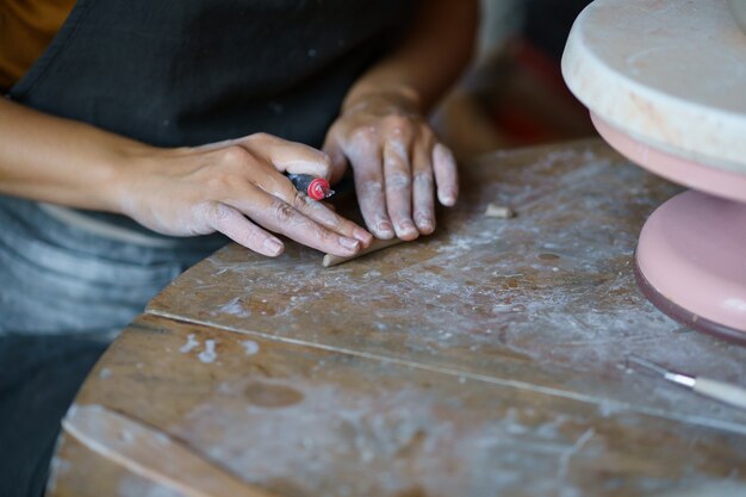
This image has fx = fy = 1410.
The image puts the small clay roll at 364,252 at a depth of 0.933 metres.
